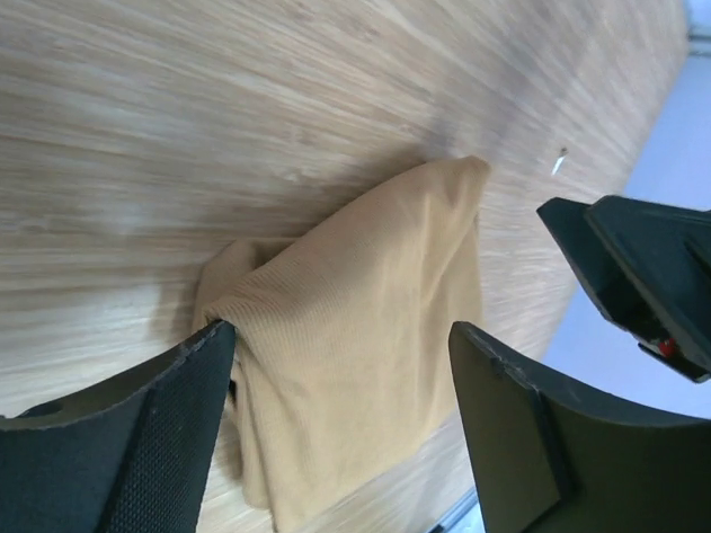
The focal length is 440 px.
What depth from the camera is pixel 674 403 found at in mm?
626

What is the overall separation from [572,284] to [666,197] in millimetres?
179

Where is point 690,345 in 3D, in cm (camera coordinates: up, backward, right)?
(-3.1, -17.0, 13.0)

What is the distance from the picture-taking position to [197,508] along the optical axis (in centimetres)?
10.9

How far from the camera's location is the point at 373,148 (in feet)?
0.675

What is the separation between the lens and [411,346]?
0.225m

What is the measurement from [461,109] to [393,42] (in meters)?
0.072

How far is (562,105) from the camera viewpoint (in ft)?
1.129

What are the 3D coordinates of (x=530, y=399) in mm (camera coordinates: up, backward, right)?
(-25, -83, 33)

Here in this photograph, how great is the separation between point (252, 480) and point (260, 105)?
0.163m

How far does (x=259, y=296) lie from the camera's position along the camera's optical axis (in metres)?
0.154

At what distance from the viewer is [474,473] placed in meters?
0.118

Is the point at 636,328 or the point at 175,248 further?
the point at 636,328

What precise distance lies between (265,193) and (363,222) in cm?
4.1

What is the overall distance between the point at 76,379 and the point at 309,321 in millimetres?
80

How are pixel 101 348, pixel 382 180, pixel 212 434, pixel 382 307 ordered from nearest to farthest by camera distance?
pixel 212 434 → pixel 101 348 → pixel 382 307 → pixel 382 180

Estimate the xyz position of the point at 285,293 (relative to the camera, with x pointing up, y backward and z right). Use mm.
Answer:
(-10, -158, -25)

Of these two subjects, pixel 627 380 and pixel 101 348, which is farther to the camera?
pixel 627 380

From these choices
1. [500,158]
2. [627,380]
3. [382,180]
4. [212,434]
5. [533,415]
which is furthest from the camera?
[627,380]

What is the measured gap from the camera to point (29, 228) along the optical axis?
0.119 m

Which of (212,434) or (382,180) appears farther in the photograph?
(382,180)

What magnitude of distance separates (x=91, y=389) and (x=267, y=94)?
111 mm

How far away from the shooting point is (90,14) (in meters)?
0.109
